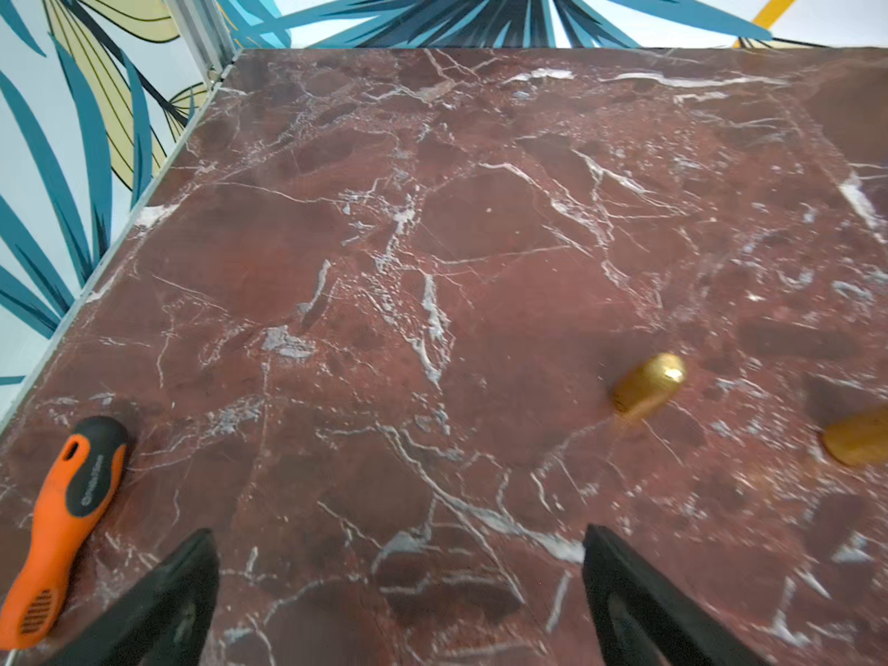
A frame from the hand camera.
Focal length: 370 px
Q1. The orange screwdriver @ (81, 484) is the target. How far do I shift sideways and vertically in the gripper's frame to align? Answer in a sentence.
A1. To line the gripper up with the orange screwdriver @ (81, 484) in its own frame, it should move 14.0 centimetres to the left and 4.1 centimetres down.

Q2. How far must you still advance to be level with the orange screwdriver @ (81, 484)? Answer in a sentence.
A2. In the gripper's forward direction, the gap from the tips to the orange screwdriver @ (81, 484) measures 5.5 centimetres.

